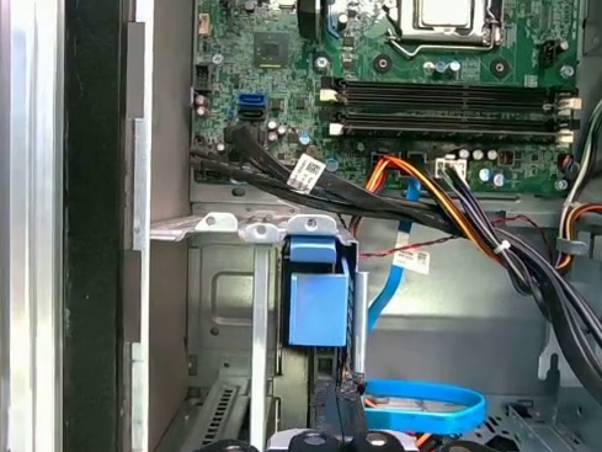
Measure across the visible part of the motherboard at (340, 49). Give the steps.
Physical span ≈ 24.2 cm
Edge pixels: (196, 46), (577, 55)
Span in the image = √((577 - 196)² + (55 - 46)²) = 381 px
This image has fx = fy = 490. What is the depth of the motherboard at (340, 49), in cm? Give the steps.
Distance from the camera = focal length × physical span / span in the image = 490 × 24.2 / 381 = 31.1 cm
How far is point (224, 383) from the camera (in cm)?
32.5
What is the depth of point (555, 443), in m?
0.291
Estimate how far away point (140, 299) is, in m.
0.165
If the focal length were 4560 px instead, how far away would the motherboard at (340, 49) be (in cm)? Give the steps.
Distance from the camera = focal length × physical span / span in the image = 4560 × 24.2 / 381 = 289.6 cm
